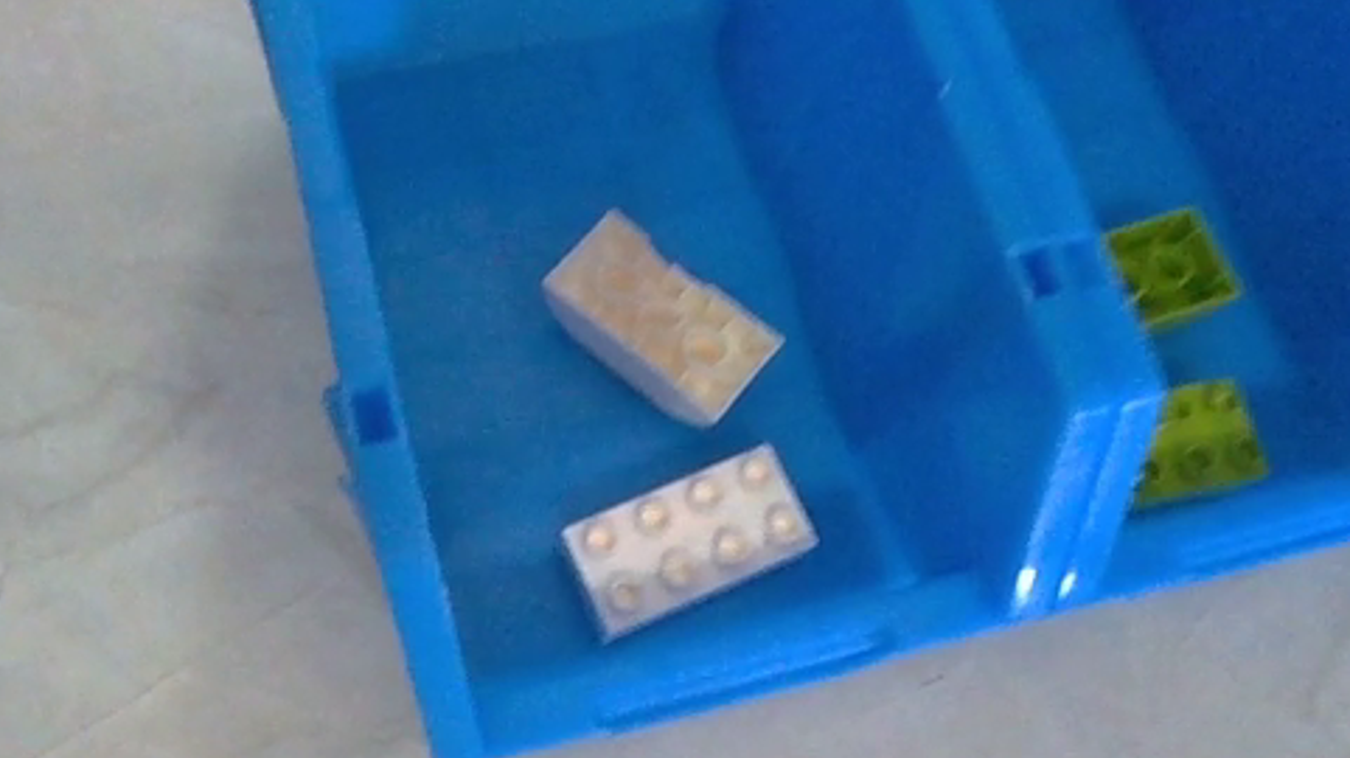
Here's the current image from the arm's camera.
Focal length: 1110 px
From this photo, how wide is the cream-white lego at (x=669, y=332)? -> 0.036 m
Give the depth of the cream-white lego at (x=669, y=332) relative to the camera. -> 0.316 m
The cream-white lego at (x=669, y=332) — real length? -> 0.063 m
